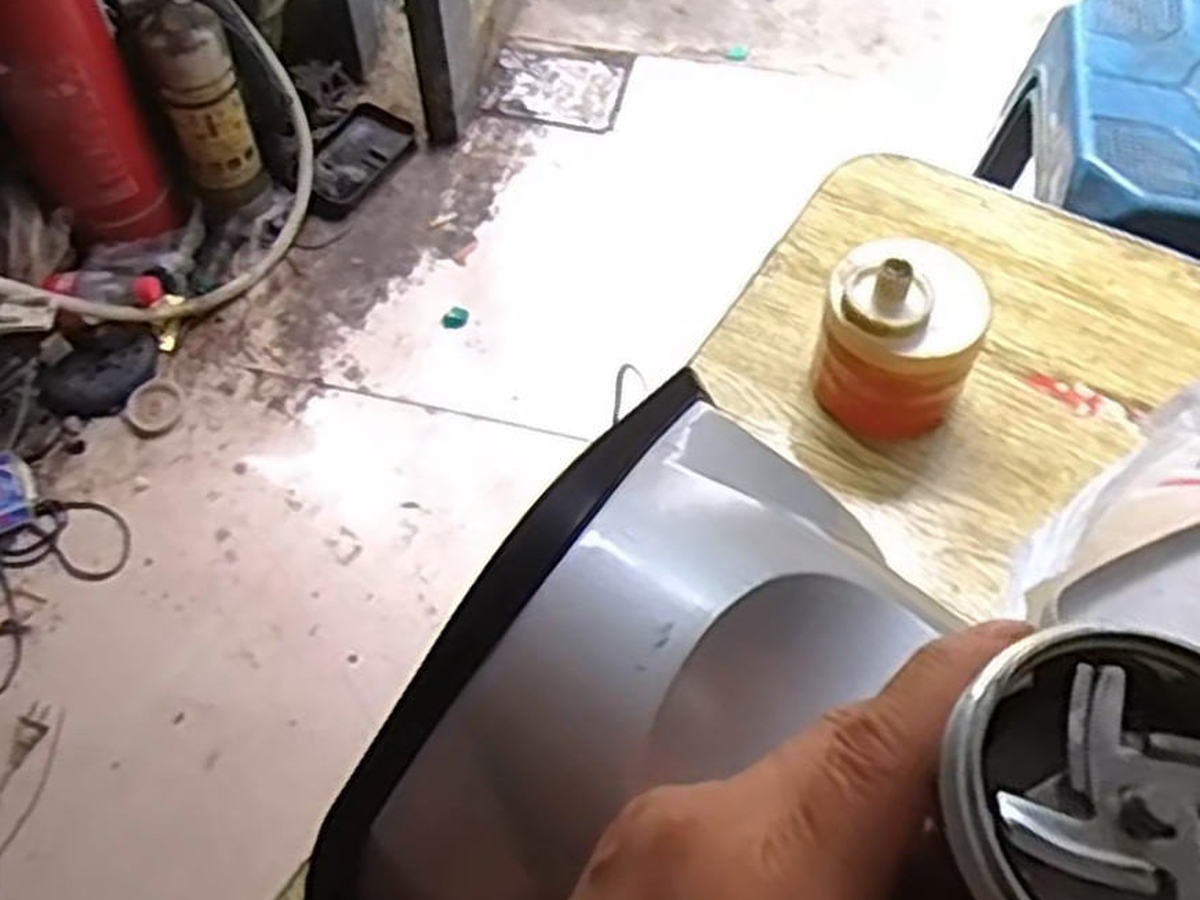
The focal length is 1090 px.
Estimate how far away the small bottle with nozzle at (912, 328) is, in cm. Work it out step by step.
Opposite edges: (901, 237), (901, 442)
True size ≈ 11.4 cm
Size in the image = 442 - 237 = 205 px
Distance = focal length × true size / size in the image = 1090 × 11.4 / 205 = 60.6 cm
